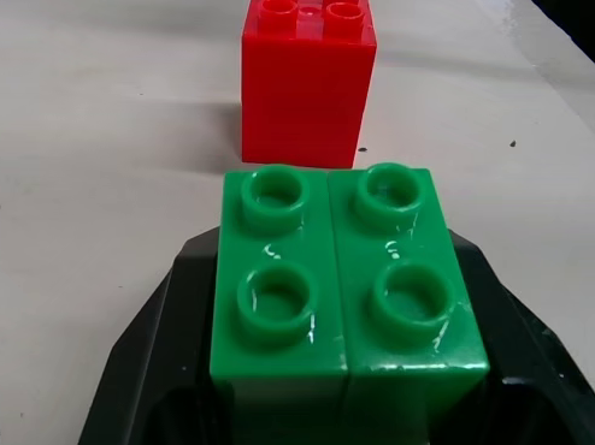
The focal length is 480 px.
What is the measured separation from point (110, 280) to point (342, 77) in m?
0.07

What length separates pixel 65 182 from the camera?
11.7cm

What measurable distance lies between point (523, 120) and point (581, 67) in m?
0.06

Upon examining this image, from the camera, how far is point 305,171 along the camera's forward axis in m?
0.08

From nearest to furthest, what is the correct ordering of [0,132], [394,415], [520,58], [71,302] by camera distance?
[394,415], [71,302], [0,132], [520,58]

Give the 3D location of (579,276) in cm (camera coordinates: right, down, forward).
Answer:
(6.4, 1.2, 11.0)

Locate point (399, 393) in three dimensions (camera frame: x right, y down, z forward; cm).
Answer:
(1.3, 2.2, 6.3)

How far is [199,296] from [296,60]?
0.199 feet

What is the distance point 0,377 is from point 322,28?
9.7 cm

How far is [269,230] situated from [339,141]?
0.200ft

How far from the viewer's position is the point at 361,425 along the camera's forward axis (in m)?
0.07

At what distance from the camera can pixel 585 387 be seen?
0.206 feet

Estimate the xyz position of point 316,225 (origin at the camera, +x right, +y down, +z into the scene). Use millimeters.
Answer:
(3, 0, 72)

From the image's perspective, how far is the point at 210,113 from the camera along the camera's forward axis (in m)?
0.14

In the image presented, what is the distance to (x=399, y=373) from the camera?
0.195 feet

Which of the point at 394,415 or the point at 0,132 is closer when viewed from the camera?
the point at 394,415

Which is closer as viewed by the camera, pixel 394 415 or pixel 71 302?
pixel 394 415

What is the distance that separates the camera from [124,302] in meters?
0.09

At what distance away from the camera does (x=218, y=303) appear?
64mm

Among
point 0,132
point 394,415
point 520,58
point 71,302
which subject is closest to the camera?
point 394,415

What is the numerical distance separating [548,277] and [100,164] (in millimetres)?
112

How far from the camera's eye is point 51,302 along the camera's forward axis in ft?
0.31

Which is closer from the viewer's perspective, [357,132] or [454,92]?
[357,132]
